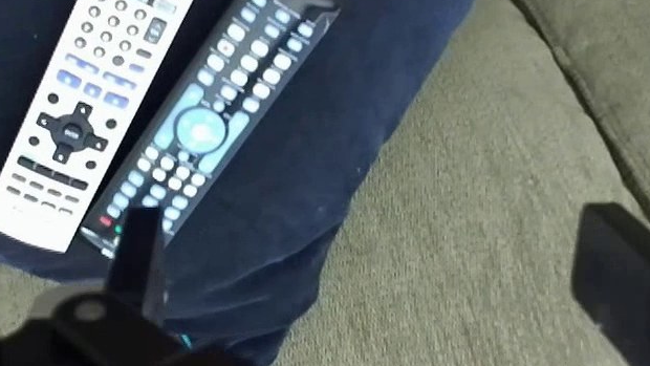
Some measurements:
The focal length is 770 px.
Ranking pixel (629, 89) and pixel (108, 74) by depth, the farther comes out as pixel (629, 89).
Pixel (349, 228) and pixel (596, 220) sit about 45 centimeters from each other.
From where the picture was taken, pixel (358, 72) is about 44 centimeters away.
